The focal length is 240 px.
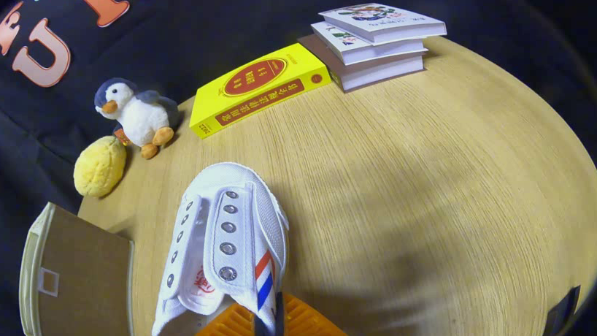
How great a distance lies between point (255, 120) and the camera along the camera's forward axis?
1.310 feet

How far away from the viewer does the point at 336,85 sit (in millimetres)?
389

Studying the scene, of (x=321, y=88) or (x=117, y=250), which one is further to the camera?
(x=321, y=88)

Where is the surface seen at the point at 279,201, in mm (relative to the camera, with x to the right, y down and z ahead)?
(-22, 45, 284)

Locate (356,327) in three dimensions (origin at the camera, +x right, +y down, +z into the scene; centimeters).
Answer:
(5.9, 16.1, 16.6)

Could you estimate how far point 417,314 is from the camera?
15.7cm

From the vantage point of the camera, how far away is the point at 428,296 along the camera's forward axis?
164 millimetres

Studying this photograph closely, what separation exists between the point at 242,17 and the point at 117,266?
68.2cm

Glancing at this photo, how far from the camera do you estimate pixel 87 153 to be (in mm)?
408

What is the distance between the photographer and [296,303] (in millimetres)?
115

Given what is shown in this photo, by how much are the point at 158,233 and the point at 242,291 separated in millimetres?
288

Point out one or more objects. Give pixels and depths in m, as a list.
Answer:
- box (82, 283): 0.179 m

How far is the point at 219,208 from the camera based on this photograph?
0.145 m

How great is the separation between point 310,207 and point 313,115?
170 mm

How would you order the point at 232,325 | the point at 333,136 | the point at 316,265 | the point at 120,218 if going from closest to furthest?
1. the point at 232,325
2. the point at 316,265
3. the point at 333,136
4. the point at 120,218

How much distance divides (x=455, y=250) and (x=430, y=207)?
57mm

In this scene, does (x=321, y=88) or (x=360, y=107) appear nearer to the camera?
(x=360, y=107)

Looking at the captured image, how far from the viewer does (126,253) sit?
0.291m
